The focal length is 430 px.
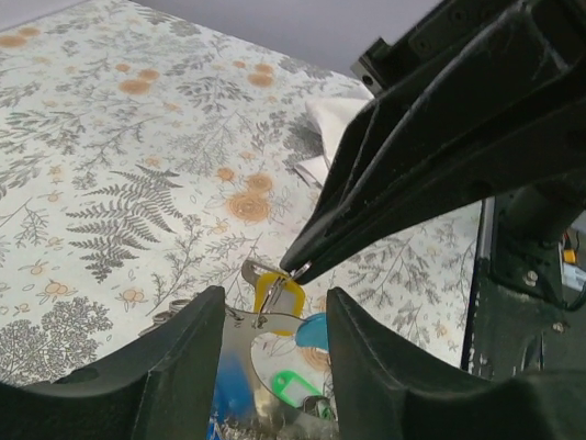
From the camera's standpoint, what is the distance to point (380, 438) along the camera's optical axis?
0.239 feet

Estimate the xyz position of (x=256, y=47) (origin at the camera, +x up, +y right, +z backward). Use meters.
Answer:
(0.286, -0.062, -0.719)

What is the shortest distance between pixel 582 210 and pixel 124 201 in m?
0.450

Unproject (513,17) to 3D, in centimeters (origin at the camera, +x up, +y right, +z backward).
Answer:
(5.0, 5.4, -10.7)

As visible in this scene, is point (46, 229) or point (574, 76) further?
point (46, 229)

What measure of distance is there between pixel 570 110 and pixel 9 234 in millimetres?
403

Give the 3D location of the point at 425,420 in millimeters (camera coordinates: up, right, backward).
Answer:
(-24, 16, -50)

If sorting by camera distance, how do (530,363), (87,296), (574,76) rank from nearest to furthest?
(574,76) < (87,296) < (530,363)

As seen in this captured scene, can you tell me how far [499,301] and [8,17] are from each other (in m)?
0.771

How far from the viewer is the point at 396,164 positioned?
0.145 metres

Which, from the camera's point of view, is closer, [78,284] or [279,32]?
[78,284]

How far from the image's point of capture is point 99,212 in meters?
0.395

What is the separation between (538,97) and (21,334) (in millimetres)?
339

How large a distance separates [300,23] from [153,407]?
76.4cm

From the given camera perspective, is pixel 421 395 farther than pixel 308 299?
No

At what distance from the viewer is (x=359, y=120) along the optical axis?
0.191m

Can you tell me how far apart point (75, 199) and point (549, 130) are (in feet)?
1.303

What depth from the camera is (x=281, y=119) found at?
1.879ft

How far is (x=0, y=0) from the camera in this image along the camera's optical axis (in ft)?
2.054

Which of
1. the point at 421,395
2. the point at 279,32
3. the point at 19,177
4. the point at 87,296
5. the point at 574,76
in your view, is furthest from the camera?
the point at 279,32

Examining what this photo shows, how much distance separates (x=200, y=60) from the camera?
2.136ft

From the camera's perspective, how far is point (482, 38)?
0.115 metres

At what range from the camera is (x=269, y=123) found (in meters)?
0.560
